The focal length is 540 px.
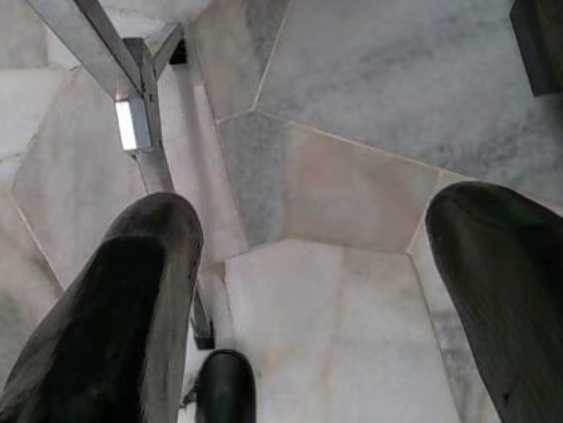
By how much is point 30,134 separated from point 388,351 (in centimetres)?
52.9

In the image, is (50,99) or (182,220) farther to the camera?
(50,99)

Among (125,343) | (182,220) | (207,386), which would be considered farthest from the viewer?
(207,386)

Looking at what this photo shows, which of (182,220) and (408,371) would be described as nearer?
(182,220)

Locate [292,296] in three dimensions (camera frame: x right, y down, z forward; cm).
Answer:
(1.2, 10.4, 67.8)

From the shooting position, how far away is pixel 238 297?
67.4 centimetres

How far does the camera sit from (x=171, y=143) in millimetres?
683

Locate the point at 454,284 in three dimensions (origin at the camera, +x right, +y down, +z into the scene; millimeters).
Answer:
(29, 12, 97)

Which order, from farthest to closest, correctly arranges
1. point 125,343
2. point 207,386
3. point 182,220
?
point 207,386 > point 182,220 > point 125,343

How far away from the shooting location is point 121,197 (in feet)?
2.217

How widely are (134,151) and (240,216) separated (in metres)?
0.311

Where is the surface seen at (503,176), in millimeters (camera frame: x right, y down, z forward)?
(279, -46, 708)

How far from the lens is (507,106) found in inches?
28.08

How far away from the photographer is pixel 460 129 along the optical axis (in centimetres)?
70.8

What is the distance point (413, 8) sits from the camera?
2.347ft

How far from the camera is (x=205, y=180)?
2.241ft

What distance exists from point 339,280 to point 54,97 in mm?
436

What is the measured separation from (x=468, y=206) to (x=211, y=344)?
610mm

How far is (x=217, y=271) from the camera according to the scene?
0.677 metres

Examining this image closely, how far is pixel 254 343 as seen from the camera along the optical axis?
670mm

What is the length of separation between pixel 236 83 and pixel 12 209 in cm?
33.0

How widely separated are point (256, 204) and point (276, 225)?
0.121 ft

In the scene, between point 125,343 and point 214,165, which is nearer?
point 125,343
